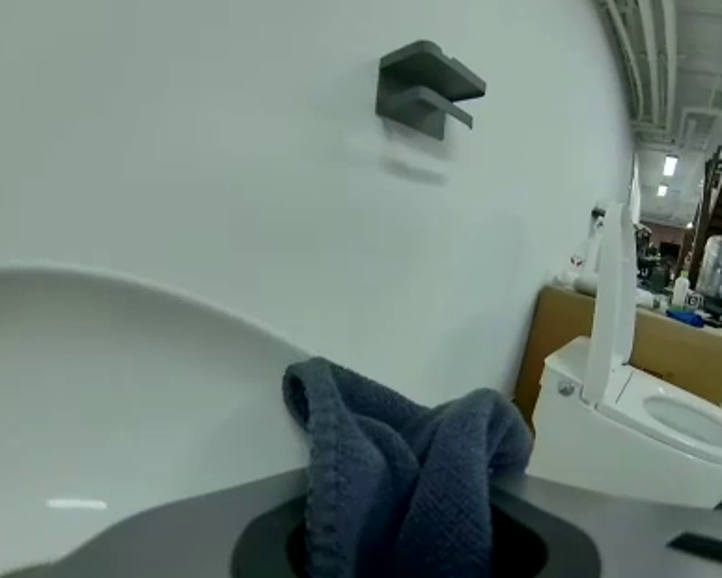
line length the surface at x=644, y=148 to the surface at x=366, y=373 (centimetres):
556.7
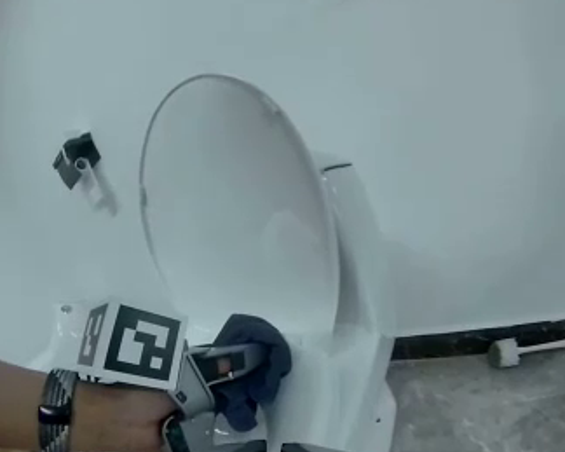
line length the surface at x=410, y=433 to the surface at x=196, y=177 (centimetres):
70.4
